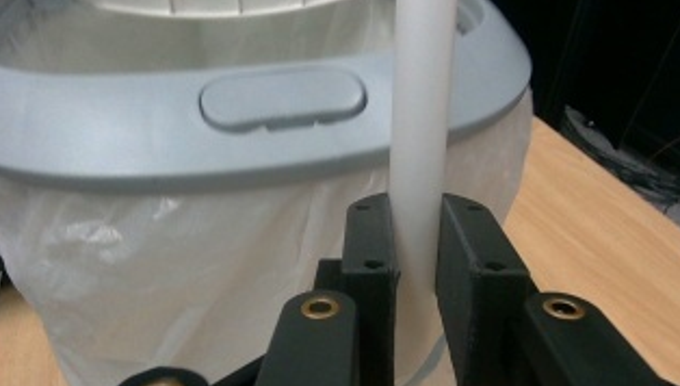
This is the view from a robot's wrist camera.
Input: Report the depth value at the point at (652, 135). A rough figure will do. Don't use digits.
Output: one hundred thirty-nine centimetres
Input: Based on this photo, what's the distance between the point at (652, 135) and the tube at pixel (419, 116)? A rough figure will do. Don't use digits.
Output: one hundred sixty-two centimetres
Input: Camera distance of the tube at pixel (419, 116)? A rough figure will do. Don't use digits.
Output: nine centimetres
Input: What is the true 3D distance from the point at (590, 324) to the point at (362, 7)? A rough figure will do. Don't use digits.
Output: twenty-three centimetres
